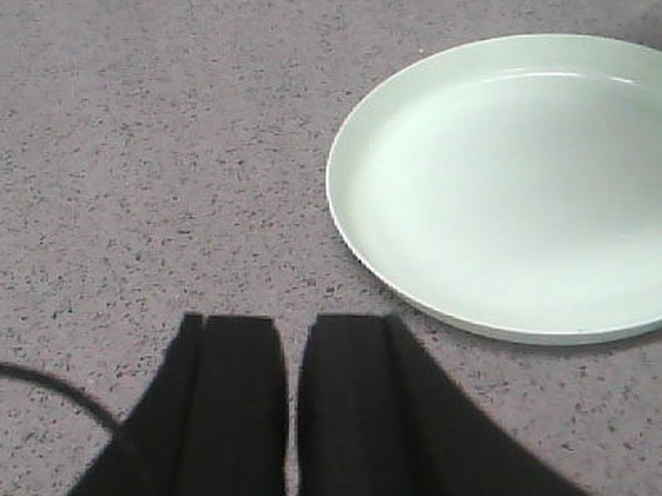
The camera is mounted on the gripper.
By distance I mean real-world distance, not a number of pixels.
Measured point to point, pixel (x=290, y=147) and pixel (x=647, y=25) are 20.2 cm apart.
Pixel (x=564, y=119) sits 39.2 cm from the camera.
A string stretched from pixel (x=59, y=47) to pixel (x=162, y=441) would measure 47.9 cm.
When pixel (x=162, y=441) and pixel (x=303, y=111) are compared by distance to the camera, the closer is pixel (x=162, y=441).
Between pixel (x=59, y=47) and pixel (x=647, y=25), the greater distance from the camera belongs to pixel (x=59, y=47).
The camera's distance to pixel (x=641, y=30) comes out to 43.6 cm.
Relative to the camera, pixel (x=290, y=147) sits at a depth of 41.2 cm.
